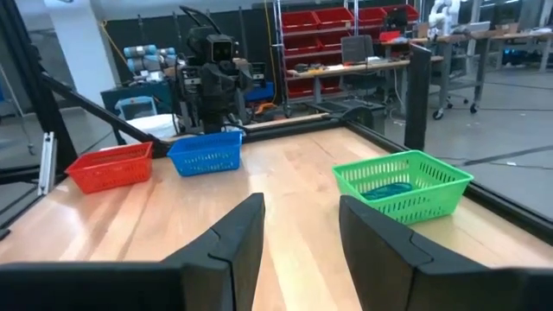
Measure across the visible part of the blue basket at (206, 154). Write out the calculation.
Real size: about 13.9 cm
Edges: (171, 159), (239, 149)
Size in pixels = sqrt((239 - 171)^2 + (159 - 149)^2) = 69 px
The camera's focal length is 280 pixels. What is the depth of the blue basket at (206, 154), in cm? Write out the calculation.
Depth = focal length * real size / size in pixels = 280 * 13.9 / 69 = 56.4 cm
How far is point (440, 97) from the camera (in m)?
3.609
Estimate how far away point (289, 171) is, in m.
0.563
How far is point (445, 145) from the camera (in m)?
2.736
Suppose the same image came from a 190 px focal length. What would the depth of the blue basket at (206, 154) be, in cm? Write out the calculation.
Depth = focal length * real size / size in pixels = 190 * 13.9 / 69 = 38.3 cm
